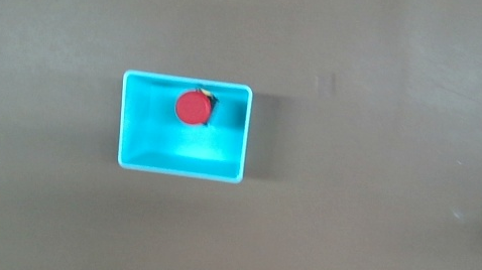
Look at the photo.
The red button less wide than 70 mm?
Yes.
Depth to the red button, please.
423 mm.
